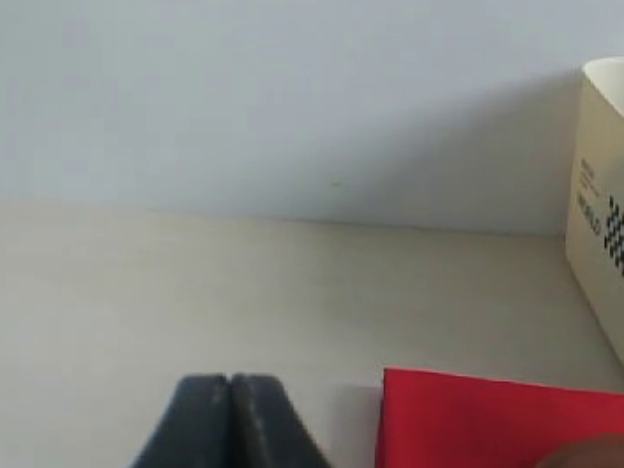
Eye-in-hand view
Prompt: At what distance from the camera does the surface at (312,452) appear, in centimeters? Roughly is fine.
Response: 10 centimeters

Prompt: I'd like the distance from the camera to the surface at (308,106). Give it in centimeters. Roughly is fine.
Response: 67 centimeters

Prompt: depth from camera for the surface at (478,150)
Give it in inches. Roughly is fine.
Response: 27 inches

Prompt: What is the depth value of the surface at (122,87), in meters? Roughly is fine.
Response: 0.68 meters

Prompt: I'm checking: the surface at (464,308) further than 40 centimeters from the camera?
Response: yep

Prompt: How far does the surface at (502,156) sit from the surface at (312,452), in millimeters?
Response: 613 millimeters

